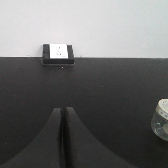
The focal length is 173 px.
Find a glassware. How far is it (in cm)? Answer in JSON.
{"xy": [167, 120], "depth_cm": 39.4}
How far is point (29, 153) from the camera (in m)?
0.067
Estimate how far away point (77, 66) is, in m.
0.803
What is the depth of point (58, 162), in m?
0.061
